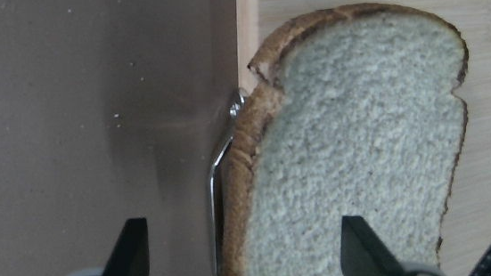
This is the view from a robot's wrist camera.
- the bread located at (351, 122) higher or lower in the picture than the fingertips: Higher
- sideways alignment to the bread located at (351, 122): Right 4.4 cm
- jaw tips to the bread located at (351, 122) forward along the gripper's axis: 1.0 cm
